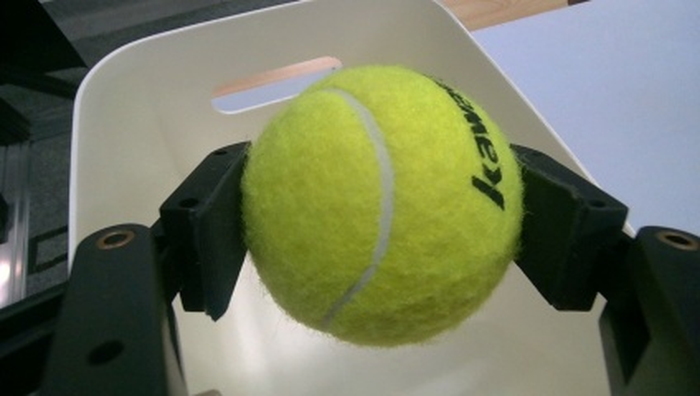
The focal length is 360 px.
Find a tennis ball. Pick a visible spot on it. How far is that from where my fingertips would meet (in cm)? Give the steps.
Where the fingertips would meet: at (365, 182), depth ≈ 10.8 cm
Tennis ball: at (382, 185), depth ≈ 7.2 cm
Ahead = object depth - fingertip depth = 7.2 - 10.8 = -3.6 cm
Right of the fingertips ≈ 0.2 cm
Down from the fingertips ≈ 0.2 cm
Total distance = √(ahead² + right² + down²) = √((-3.6)² + 0.2² + 0.2²) = 3.6 cm
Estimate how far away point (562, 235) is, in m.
0.081
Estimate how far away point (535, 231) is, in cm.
9.1
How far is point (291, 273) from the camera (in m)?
0.082
